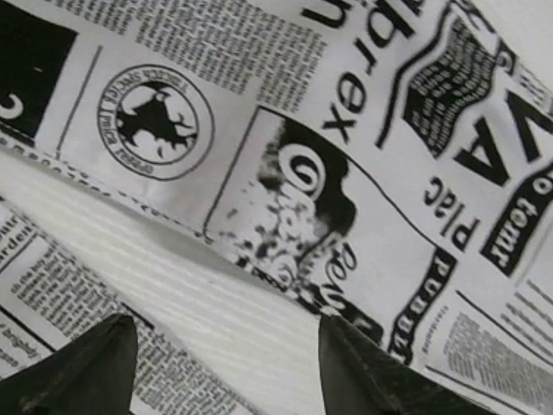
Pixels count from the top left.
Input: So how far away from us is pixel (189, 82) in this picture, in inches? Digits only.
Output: 9.9
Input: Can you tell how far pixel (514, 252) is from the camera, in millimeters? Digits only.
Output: 351
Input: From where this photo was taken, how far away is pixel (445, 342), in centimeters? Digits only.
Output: 33.5
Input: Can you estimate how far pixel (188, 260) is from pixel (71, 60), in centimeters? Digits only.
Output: 9.7
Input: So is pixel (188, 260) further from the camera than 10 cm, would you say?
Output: yes
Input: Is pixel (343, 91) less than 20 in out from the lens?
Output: yes
